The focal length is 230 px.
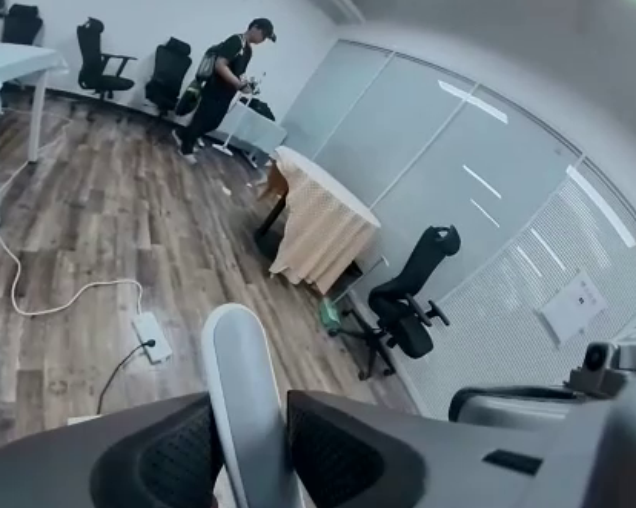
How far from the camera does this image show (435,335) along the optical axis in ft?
6.141

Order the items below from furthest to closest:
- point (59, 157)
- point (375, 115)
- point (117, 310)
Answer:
point (375, 115)
point (59, 157)
point (117, 310)

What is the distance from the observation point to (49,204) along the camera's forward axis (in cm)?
73.3

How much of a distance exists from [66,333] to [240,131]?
316.0 cm

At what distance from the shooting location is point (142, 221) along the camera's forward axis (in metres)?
1.168

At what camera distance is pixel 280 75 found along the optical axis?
3.028 meters

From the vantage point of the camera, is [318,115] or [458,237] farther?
[318,115]

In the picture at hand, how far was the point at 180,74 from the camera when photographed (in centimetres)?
220.9

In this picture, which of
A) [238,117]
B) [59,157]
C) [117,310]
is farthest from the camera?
[238,117]

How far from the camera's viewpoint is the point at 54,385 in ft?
1.204

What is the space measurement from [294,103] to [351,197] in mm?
2387

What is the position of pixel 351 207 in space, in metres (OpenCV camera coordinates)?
(0.212, -0.290, 1.502)

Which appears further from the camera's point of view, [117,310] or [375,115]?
[375,115]

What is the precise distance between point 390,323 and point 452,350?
0.721m

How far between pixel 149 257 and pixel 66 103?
8.363 feet

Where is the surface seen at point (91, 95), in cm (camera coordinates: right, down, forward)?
(-253.8, -207.9, 169.2)

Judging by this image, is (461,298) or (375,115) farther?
(375,115)

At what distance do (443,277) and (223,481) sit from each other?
204.2cm

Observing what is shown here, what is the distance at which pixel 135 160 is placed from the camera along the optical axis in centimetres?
156.4

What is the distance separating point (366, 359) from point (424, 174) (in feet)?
5.699

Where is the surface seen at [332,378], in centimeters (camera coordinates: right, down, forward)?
(12.2, 78.5, 138.3)

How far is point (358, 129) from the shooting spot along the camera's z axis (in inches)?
104.23

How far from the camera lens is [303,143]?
123.49 inches
